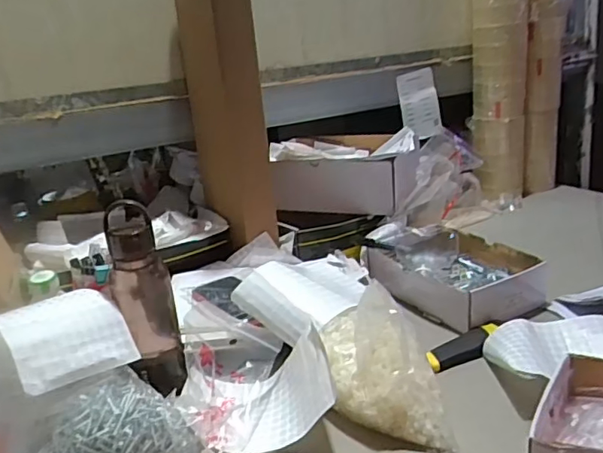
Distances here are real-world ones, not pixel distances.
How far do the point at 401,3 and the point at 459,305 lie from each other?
67.6 centimetres

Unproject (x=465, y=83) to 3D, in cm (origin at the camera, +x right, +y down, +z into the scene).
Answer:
(37.6, -32.8, 127.2)

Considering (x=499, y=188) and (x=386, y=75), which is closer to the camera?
(x=386, y=75)

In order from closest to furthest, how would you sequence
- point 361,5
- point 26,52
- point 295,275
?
point 295,275
point 26,52
point 361,5

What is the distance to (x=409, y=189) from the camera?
0.96 metres

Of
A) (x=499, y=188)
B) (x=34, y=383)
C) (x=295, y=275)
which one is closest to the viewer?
(x=34, y=383)

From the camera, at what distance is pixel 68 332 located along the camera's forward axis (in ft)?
1.76

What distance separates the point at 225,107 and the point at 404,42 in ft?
1.63

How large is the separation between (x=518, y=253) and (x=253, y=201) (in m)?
0.43

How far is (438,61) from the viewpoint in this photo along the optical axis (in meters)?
1.23

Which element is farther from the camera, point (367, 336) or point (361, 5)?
point (361, 5)

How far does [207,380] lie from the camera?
0.60m

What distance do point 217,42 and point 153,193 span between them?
462 mm

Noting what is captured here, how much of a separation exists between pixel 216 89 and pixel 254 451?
538 millimetres

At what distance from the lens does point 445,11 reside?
1.18 meters

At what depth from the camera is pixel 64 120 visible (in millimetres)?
901

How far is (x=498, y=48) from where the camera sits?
119.4 centimetres

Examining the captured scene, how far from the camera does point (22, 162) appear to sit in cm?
90.4

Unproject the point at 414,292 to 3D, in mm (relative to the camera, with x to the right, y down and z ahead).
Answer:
(170, 99, 832)

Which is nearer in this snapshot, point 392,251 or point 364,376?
point 364,376

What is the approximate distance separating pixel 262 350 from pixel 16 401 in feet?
0.88

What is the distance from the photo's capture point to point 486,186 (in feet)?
4.33

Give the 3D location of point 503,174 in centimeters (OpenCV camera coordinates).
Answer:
(47.5, -12.3, 130.0)
